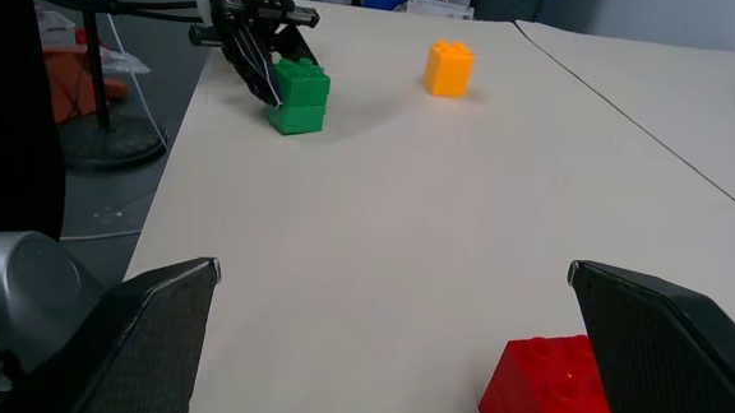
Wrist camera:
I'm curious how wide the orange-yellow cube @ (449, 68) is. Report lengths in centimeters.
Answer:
roughly 3.7 centimeters
